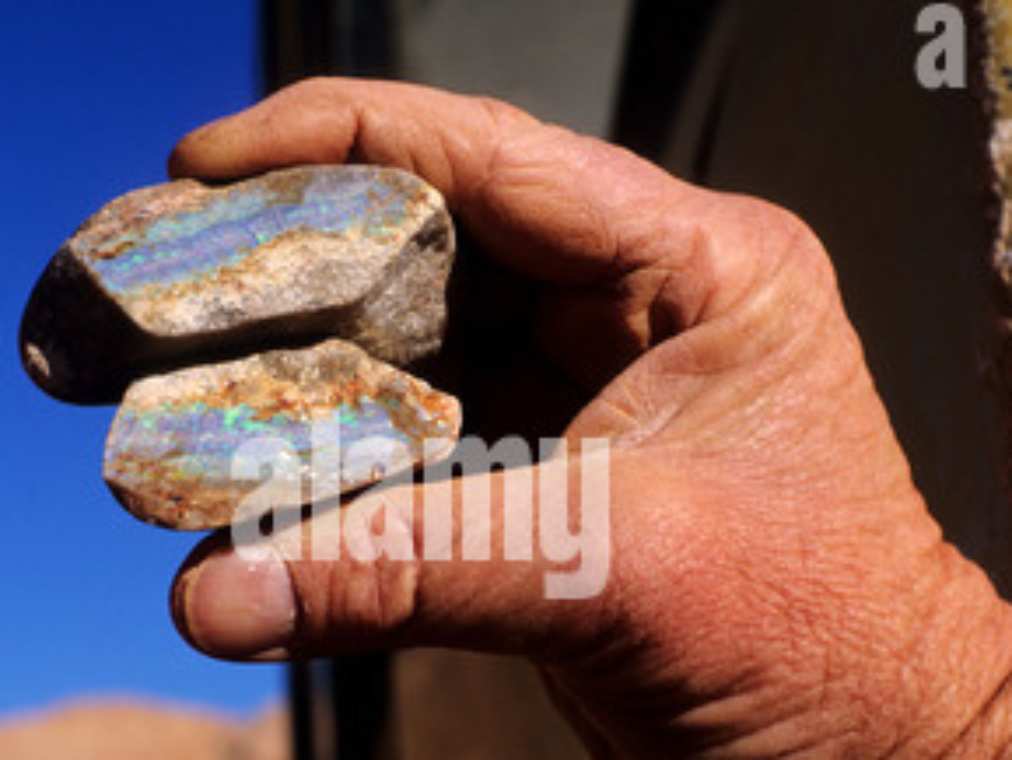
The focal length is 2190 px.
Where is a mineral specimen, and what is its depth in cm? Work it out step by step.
Pixel: (253, 337)
Edges: (33, 376), (442, 306)
Apparent span = sqrt((442 - 33)^2 + (376 - 306)^2) = 415 px
Actual span ≈ 6.0 cm
Depth = focal length * actual span / apparent span = 2190 * 6.0 / 415 = 31.7 cm
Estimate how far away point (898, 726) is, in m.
0.321
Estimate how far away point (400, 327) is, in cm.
32.9
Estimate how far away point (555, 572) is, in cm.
30.1
